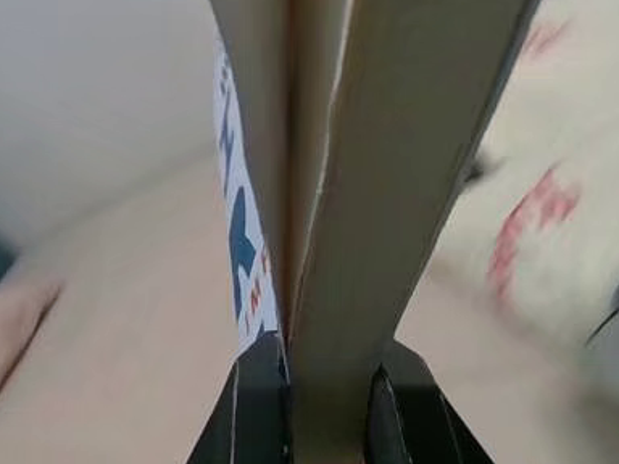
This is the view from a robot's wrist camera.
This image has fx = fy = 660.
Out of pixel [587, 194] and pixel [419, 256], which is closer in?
pixel [419, 256]
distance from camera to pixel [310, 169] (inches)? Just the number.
3
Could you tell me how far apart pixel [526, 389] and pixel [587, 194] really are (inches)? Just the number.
6
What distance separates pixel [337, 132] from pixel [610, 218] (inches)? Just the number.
18
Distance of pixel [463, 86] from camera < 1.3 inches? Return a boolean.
False
